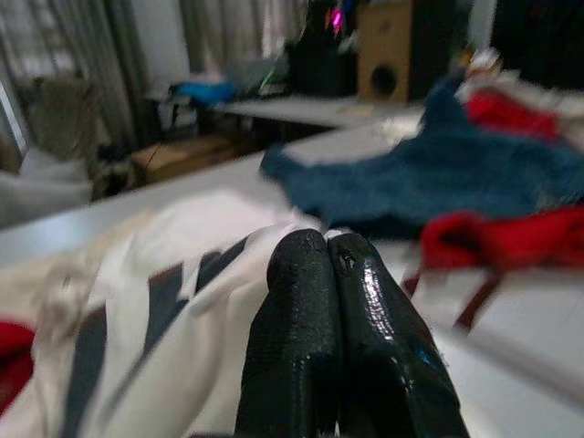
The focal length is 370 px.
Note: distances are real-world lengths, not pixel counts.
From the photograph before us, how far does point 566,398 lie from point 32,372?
359 millimetres

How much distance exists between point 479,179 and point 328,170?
269 mm

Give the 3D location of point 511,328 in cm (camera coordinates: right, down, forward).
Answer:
(19.4, 9.7, 32.7)

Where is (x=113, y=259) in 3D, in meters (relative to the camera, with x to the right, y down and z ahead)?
(-0.148, 0.034, 0.304)

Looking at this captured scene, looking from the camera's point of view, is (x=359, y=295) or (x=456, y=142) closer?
(x=359, y=295)

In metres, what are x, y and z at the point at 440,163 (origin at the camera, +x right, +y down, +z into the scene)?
(0.214, -0.080, 0.536)

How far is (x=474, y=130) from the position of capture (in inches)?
20.64

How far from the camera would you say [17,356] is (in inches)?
8.92

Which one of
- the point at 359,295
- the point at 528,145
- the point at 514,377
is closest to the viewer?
the point at 359,295

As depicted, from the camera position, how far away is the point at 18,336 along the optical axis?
227 millimetres

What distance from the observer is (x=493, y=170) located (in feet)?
1.57

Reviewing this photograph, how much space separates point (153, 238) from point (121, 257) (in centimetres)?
3.0

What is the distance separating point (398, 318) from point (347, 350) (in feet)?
0.03

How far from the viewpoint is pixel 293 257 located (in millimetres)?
78

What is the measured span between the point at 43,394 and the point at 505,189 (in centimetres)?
49.5

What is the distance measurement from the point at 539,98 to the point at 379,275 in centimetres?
72.1

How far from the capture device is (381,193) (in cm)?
52.2

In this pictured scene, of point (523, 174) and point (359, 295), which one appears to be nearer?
point (359, 295)

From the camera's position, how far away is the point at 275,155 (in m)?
0.71

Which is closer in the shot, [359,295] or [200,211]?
[359,295]

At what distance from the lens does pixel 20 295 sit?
0.33 m

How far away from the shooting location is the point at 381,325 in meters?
0.06

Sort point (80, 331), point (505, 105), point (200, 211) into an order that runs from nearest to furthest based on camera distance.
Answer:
point (80, 331), point (200, 211), point (505, 105)
